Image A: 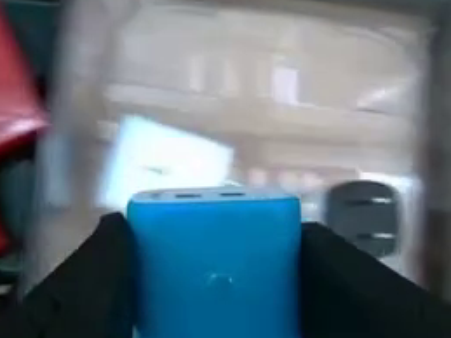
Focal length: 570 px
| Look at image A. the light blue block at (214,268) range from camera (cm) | 10.1 |
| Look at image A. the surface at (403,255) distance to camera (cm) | 26.9 |
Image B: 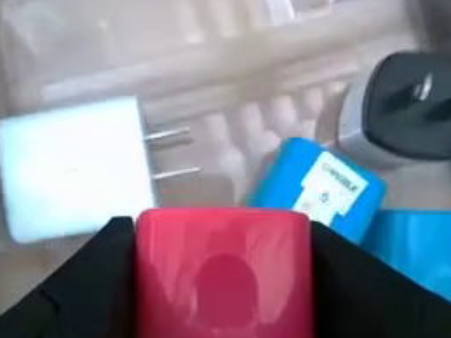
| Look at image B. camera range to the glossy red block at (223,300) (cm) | 8.3 |
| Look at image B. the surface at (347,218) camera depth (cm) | 16.9 |
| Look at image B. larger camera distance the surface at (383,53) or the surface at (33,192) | surface at (383,53) |
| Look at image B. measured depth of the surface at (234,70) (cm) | 20.4 |
